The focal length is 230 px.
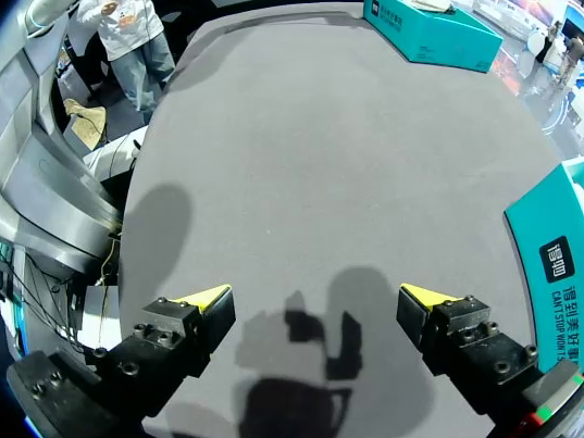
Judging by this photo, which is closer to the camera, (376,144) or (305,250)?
(305,250)

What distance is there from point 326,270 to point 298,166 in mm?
146

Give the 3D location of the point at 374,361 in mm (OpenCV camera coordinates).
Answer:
(86, 159, 207)

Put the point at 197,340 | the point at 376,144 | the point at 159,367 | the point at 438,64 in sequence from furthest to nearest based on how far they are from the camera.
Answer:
the point at 438,64 > the point at 376,144 > the point at 197,340 > the point at 159,367

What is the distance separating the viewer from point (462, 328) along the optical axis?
0.06 metres

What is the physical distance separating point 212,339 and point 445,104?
19.78 inches

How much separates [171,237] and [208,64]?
0.47 m

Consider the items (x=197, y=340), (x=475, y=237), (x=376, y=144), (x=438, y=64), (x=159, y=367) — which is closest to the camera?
(x=159, y=367)

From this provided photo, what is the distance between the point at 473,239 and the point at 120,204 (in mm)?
903

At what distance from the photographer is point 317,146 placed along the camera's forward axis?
32.5 cm

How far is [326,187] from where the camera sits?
0.30m

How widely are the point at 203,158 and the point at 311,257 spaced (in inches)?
9.07

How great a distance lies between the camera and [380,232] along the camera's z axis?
0.26 metres

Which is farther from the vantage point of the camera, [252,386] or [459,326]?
[252,386]

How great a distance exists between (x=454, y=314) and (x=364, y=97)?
0.40 meters

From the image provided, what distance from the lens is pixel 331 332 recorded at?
22.8 cm

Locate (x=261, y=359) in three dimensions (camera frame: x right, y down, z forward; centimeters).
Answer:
(-3.8, 15.7, 22.4)

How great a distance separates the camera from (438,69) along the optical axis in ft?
1.29

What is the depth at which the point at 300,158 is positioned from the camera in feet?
1.05

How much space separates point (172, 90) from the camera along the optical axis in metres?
0.45

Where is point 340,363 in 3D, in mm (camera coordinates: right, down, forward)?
(49, 159, 212)

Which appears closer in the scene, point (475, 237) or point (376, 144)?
point (475, 237)

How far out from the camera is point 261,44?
493 mm
